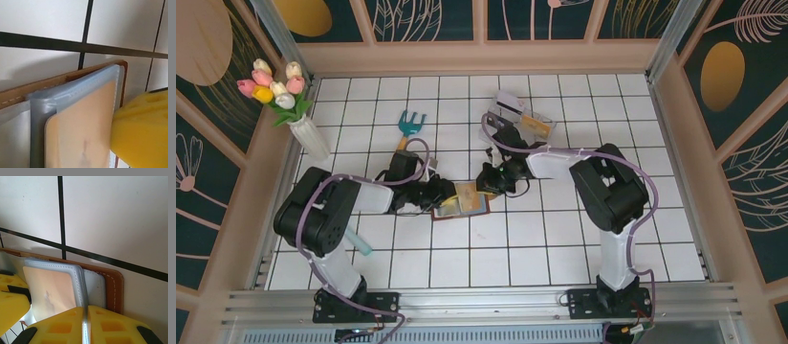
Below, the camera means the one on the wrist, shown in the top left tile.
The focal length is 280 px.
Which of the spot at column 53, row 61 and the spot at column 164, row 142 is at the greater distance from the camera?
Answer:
the spot at column 164, row 142
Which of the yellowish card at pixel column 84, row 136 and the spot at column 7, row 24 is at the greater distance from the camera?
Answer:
the yellowish card at pixel column 84, row 136
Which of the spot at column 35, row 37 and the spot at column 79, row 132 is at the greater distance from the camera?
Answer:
the spot at column 79, row 132
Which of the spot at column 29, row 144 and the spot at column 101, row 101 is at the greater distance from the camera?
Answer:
the spot at column 101, row 101
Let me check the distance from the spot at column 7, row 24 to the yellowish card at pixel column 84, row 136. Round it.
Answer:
about 2 inches
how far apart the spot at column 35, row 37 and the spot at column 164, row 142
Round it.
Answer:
about 3 inches
